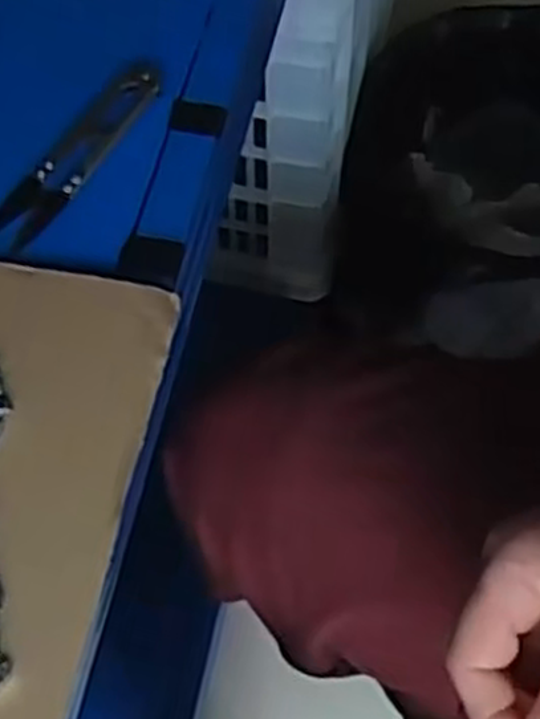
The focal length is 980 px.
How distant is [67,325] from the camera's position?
14.57 inches

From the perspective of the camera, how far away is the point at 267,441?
0.49 m

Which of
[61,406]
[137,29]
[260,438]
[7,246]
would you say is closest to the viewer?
[61,406]

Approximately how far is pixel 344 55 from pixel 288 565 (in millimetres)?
391

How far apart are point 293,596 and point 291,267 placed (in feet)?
1.61

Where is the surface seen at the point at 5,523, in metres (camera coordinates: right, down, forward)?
(-0.088, 0.054, 0.342)

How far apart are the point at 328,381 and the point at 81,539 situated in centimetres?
18.0

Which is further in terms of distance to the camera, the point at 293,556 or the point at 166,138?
the point at 293,556

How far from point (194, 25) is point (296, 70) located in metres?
0.23

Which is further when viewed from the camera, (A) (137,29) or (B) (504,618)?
(A) (137,29)

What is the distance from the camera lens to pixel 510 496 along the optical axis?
418 mm

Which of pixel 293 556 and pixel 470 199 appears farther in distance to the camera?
pixel 470 199

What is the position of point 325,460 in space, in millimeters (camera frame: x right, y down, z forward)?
(26, 46, 468)

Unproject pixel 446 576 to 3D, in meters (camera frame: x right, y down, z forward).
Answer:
(0.076, 0.092, 0.436)

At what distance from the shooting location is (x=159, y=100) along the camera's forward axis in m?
0.42

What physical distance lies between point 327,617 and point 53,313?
0.21 m

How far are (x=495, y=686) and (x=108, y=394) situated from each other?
161 millimetres

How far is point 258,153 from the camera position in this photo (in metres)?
0.78

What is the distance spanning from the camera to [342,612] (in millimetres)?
474

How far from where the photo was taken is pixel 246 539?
49.4cm

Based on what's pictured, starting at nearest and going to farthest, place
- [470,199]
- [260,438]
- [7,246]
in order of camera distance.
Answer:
[7,246]
[260,438]
[470,199]

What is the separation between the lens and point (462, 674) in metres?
0.32

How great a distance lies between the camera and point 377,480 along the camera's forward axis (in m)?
0.45
